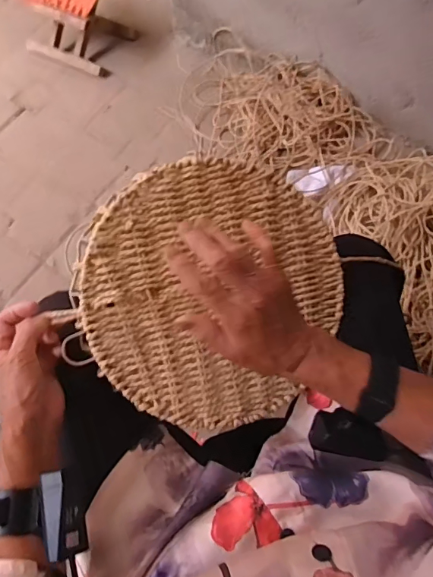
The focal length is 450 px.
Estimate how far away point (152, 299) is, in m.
0.47
